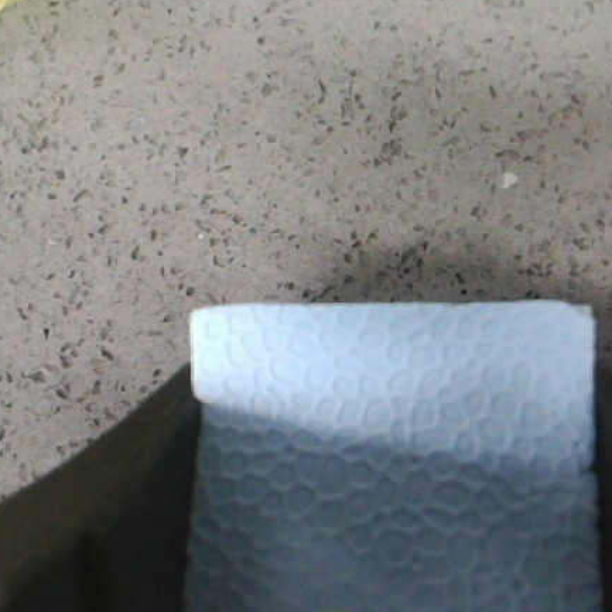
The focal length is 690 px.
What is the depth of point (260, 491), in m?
0.096
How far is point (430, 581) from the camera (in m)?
0.093
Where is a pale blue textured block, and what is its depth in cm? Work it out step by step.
Pixel: (395, 451)
Edge pixels: (198, 459), (591, 459)
Size in the image = 591 − 198 = 393 px
Physical size ≈ 5.5 cm
Depth = focal length × physical size / size in the image = 690 × 5.5 / 393 = 9.7 cm
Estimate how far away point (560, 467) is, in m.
0.096
